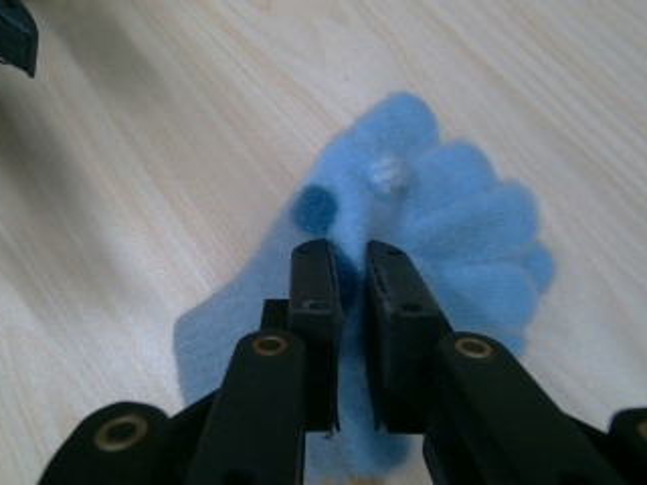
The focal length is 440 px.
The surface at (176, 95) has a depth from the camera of 0.193 meters.
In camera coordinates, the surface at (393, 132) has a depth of 0.175 meters.
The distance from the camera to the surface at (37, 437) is 0.157 meters.
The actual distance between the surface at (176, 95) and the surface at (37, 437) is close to 0.149 meters.
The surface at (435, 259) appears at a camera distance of 0.156 meters.
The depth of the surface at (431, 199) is 0.165 meters.
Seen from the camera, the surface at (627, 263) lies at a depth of 0.166 meters.
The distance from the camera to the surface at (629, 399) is 0.155 meters.
